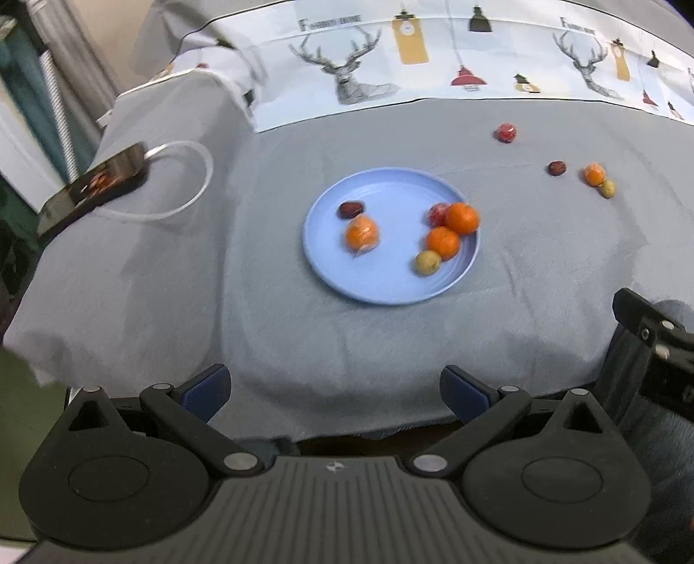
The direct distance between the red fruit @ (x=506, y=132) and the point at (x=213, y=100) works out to 462mm.
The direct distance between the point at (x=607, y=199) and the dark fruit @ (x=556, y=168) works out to 96mm.
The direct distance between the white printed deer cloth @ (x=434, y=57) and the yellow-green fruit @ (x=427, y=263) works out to 507mm.
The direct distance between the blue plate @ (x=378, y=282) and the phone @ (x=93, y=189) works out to 330mm.
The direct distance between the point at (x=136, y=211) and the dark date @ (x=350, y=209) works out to 242mm.
